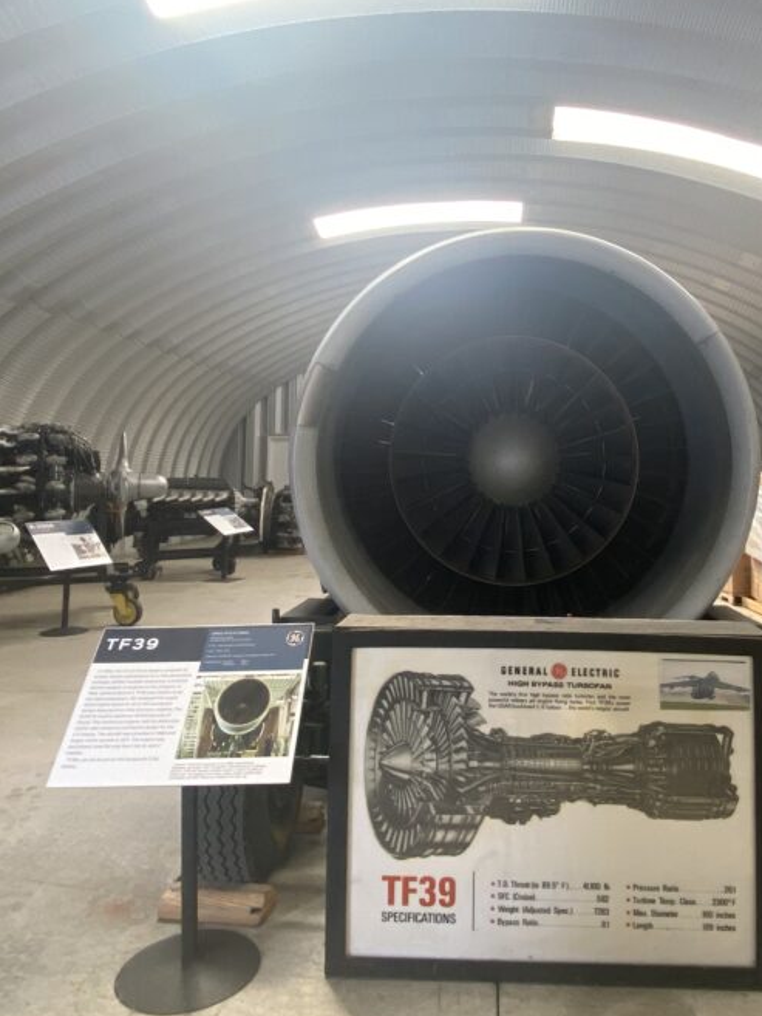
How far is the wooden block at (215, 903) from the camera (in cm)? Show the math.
Opposite edges: (158, 904), (274, 906)
Actual size ≈ 31.1 cm
Apparent size = √((274 - 158)² + (906 - 904)²) = 116 px
Focal length ≈ 770 px
Depth = focal length · actual size / apparent size = 770 · 31.1 / 116 = 206.4 cm
